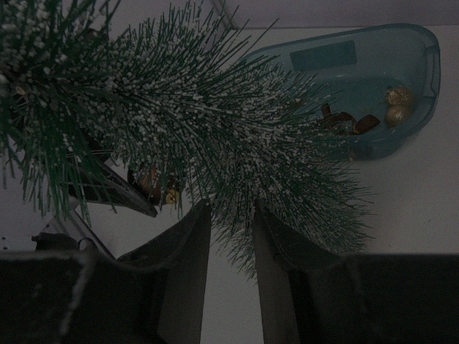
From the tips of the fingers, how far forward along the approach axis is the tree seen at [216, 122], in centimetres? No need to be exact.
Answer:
1 cm
